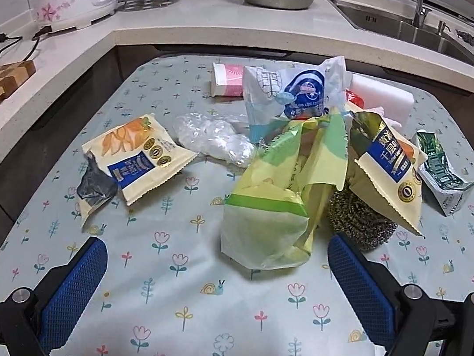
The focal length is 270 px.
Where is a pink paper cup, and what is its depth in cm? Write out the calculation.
Location: (227, 80)
Opposite edges: (226, 97), (227, 64)
Apparent size = sqrt((227 - 226)^2 + (97 - 64)^2) = 33 px
Actual size: about 5.2 cm
Depth = focal length * actual size / apparent size = 270 * 5.2 / 33 = 42.5 cm
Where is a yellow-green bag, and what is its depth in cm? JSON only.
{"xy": [272, 210], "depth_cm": 18.7}
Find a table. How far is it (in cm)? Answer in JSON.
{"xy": [197, 347], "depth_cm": 17.7}
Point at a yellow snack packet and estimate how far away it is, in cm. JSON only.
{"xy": [137, 155], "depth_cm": 30.0}
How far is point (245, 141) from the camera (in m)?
0.308
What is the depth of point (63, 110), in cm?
42.7
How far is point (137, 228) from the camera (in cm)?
26.3
